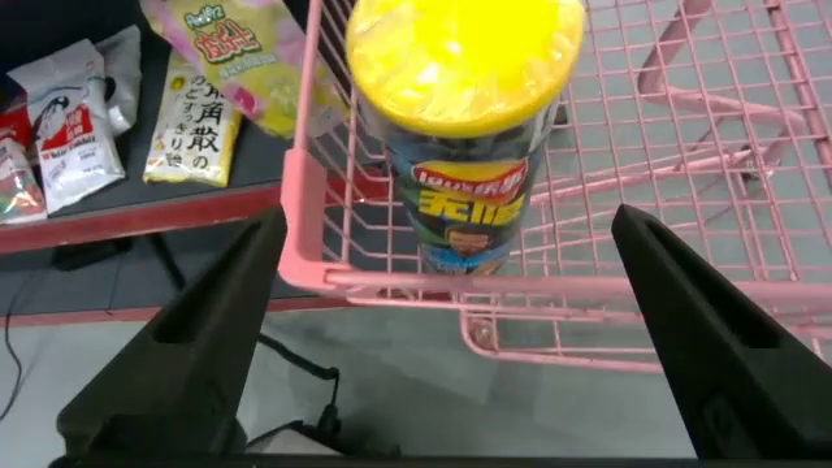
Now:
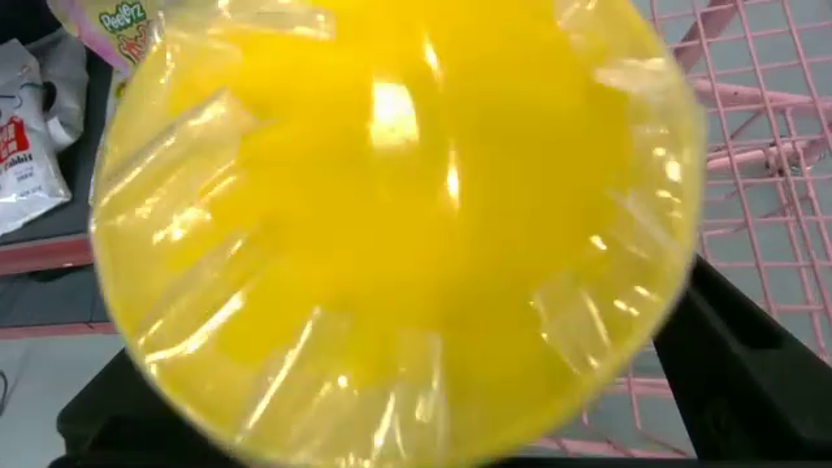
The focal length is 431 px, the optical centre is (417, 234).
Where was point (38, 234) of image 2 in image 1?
[93, 207]
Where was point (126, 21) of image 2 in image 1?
[207, 20]
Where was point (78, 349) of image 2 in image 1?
[93, 337]
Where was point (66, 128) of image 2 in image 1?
[124, 115]
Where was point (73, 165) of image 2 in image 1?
[126, 149]
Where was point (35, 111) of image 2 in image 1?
[99, 100]
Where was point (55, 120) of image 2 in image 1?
[116, 108]
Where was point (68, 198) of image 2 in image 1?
[123, 175]
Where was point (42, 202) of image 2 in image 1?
[100, 178]
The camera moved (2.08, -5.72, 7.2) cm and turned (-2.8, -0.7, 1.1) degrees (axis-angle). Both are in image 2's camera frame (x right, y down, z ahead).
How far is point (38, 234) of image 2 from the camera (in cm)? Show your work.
In image 1: (93, 207)
Lens distortion: small
Corrected for the turn = (93, 207) rotated by (2.8, 0.7, -1.1) degrees = (99, 192)
Disparity in x = 99 - 38 = 61 px
Pixels from centre = 99 - 417 = -318 px
Depth = (focal length * move right - pixels from centre * move ahead) / disparity = (431 * 2.08 - (-318) * 7.2) / 61 = (896.48 - (-2289.6)) / 61 = 3186.08 / 61 = 52.2 cm
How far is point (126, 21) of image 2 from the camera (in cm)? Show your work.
In image 1: (207, 20)
Lens distortion: small
Corrected for the turn = (207, 20) rotated by (2.8, 0.7, -1.1) degrees = (204, -1)
Disparity in x = 204 - 126 = 78 px
Pixels from centre = 204 - 417 = -213 px
Depth = (focal length * move right - pixels from centre * move ahead) / disparity = (431 * 2.08 - (-213) * 7.2) / 78 = (896.48 - (-1533.6)) / 78 = 2430.08 / 78 = 31.2 cm
